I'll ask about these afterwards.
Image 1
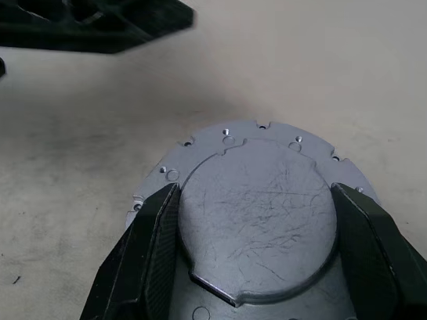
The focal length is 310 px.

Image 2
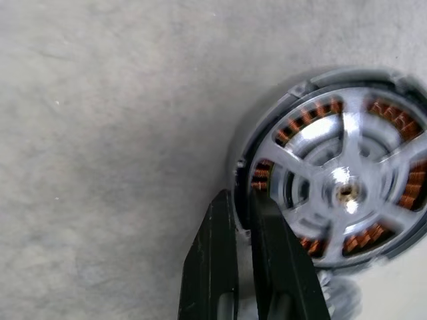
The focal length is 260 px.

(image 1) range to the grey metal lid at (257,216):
10 cm
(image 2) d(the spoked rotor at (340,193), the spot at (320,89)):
4 cm
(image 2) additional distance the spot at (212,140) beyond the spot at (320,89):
3 cm
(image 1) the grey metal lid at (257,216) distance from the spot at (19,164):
12 cm
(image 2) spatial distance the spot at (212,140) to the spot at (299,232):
5 cm
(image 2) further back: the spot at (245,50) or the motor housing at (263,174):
the spot at (245,50)
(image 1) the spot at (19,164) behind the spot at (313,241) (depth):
5 cm
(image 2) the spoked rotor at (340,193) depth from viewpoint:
9 cm
